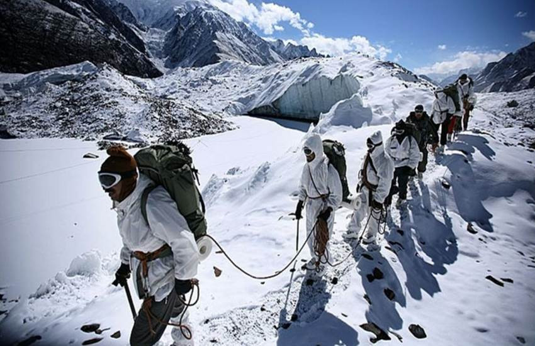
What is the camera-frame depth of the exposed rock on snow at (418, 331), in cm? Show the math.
Edges: (410, 324), (424, 338)
Real size across the line of sight ≈ 24.6 cm
Size in the image = √((424 − 410)² + (338 − 324)²) = 20 px
Focal length ≈ 270 px
Depth = focal length × real size ÷ size in the image = 270 × 24.6 ÷ 20 = 332.1 cm
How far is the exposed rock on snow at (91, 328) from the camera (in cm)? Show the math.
Edges: (80, 329), (100, 326)
Real size across the line of sight ≈ 24.2 cm
Size in the image = √((100 − 80)² + (329 − 326)²) = 20 px
Depth = focal length × real size ÷ size in the image = 270 × 24.2 ÷ 20 = 326.7 cm
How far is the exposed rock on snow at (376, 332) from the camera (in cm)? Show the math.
Edges: (359, 325), (390, 339)
Real size across the line of sight ≈ 39.9 cm
Size in the image = √((390 − 359)² + (339 − 325)²) = 34 px
Depth = focal length × real size ÷ size in the image = 270 × 39.9 ÷ 34 = 316.9 cm
